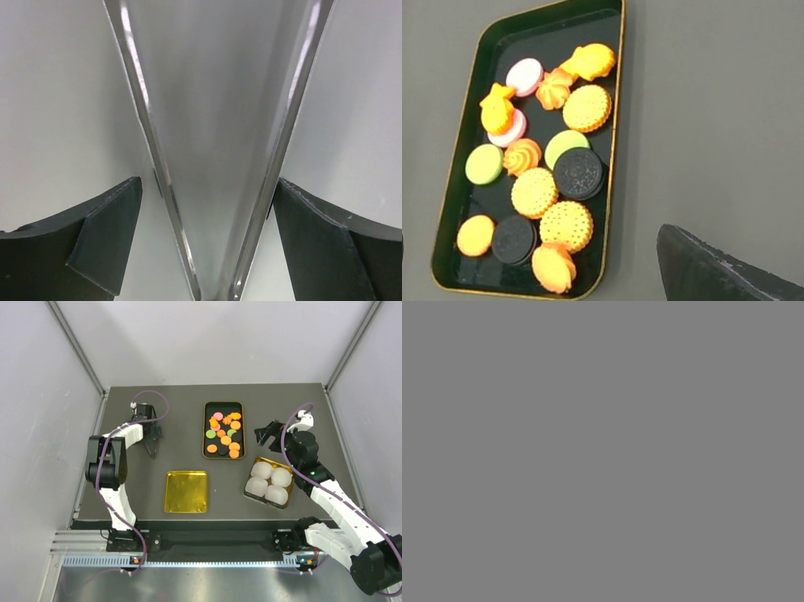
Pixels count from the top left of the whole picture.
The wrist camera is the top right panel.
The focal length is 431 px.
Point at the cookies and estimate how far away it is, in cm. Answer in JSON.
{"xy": [538, 183], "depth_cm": 39.8}
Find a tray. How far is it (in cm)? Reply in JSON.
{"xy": [600, 41], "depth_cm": 44.2}
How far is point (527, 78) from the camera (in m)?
0.459
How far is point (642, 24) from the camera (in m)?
0.424
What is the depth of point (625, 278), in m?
0.341
